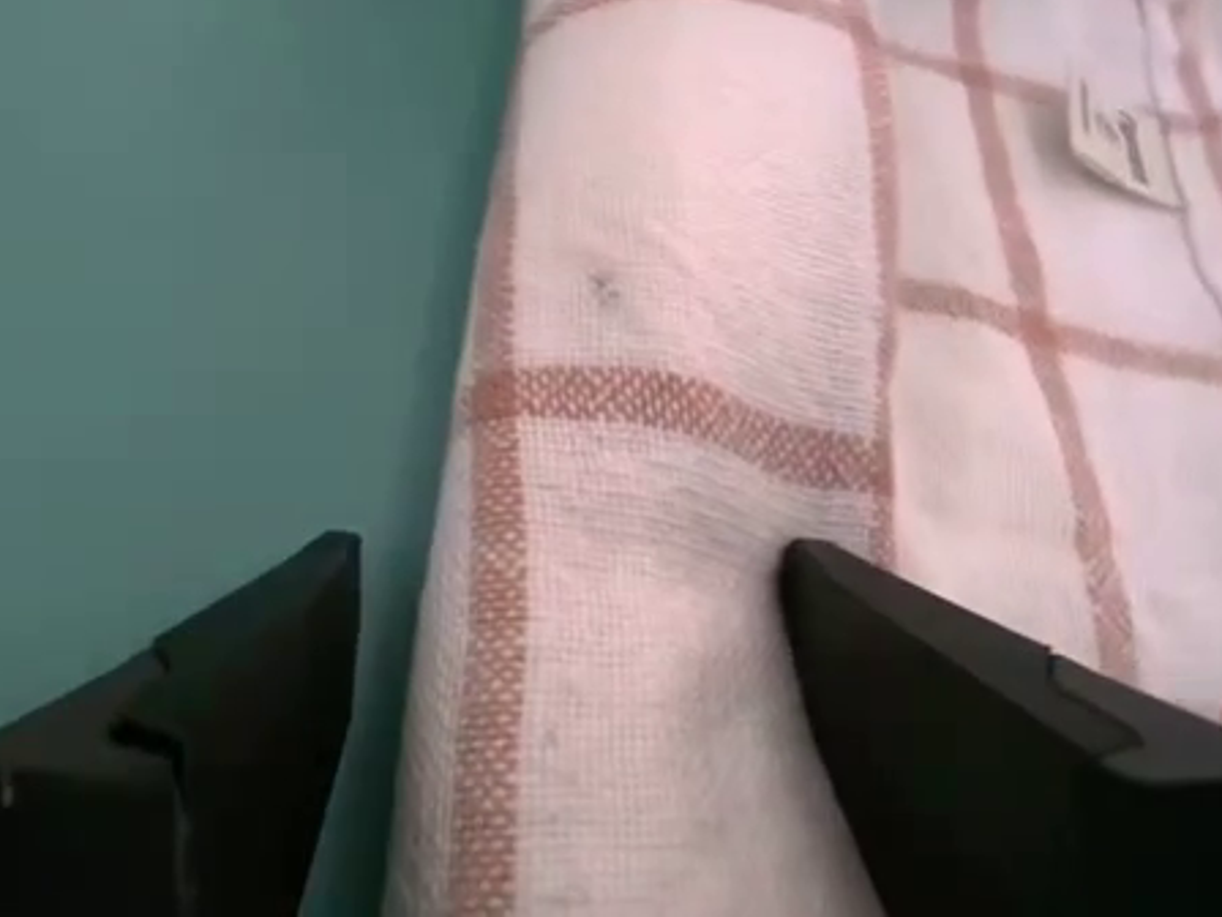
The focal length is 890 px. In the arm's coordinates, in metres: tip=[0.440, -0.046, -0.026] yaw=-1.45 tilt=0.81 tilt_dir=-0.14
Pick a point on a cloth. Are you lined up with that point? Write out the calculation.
Cloth: at (844, 331)
Where the gripper would land if lowered vertically: (573, 582)
Error right in the image ≈ 0.034 m
Error up in the image ≈ 0.034 m
Image right, in the arm's axes = (cos(yaw), sin(yaw)) = (cos(-1.45), sin(-1.45)) = (0.121, -0.993)
Image up, in the arm's axes = (-sin(yaw), cos(yaw)) = (0.993, 0.121)
Move = error right * image right + error up * image up = 0.034 * (0.121, -0.993) + 0.034 * (0.993, 0.121) = (0.038, -0.030) m
Goal = tip + move = (0.440, -0.046) + (0.038, -0.030) = (0.478, -0.076) m
Length of the move = sqrt(0.038^2 + (-0.030)^2) = 0.048 m
Lined up (within 0.02 m)? 0.048 >= 0.02, so no
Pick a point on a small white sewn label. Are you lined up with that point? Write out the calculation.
Small white sewn label: at (1116, 140)
Where the gripper would land if lowered vertically: (573, 582)
Error right in the image ≈ 0.105 m
Error up in the image ≈ 0.088 m
Image right, in the arm's axes = (cos(yaw), sin(yaw)) = (cos(-1.45), sin(-1.45)) = (0.121, -0.993)
Image up, in the arm's axes = (-sin(yaw), cos(yaw)) = (0.993, 0.121)
Move = error right * image right + error up * image up = 0.105 * (0.121, -0.993) + 0.088 * (0.993, 0.121) = (0.100, -0.094) m
Goal = tip + move = (0.440, -0.046) + (0.100, -0.094) = (0.540, -0.140) m
Length of the move = sqrt(0.100^2 + (-0.094)^2) = 0.137 m
Lined up (within 0.02 m)? 0.137 >= 0.02, so no
